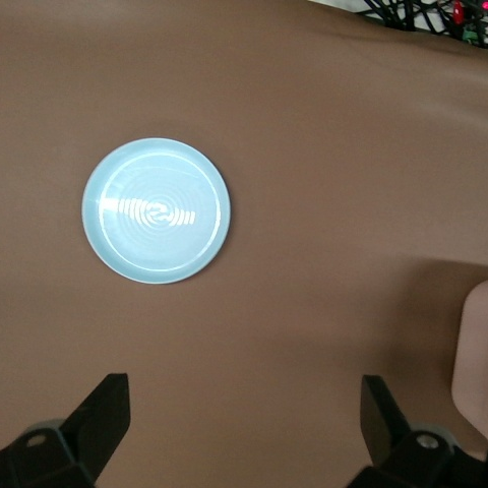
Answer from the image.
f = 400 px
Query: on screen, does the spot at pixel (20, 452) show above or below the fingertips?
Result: In the image, the spot at pixel (20, 452) is below the fingertips.
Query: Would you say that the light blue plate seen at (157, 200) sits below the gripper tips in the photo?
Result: No.
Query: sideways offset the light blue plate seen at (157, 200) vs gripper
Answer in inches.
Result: About 5.4in to the left, I think.
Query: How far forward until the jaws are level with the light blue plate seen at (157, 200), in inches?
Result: The light blue plate seen at (157, 200): 14.0in.
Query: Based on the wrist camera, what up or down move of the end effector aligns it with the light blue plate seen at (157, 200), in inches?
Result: 3.7in up.
